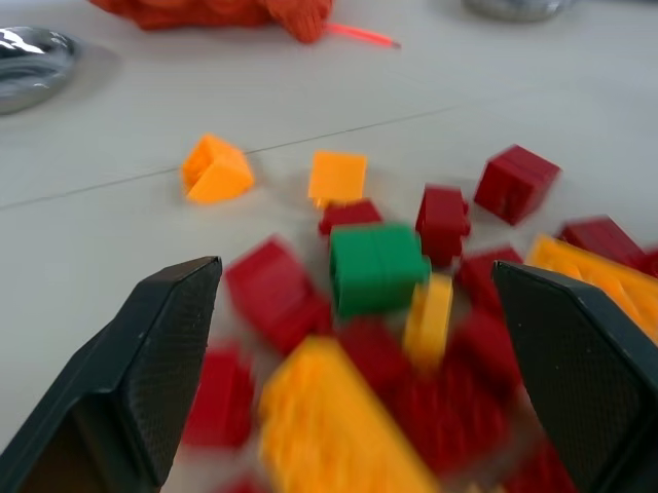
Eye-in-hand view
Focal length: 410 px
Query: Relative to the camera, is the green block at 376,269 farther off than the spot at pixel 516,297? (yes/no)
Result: Yes.
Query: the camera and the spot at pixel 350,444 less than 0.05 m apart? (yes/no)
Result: No.
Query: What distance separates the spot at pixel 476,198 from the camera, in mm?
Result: About 248 mm.
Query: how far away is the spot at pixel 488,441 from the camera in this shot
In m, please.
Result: About 0.135 m.
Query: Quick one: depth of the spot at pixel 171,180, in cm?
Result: About 26.8 cm.
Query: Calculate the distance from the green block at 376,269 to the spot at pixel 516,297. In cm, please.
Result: About 9.4 cm.
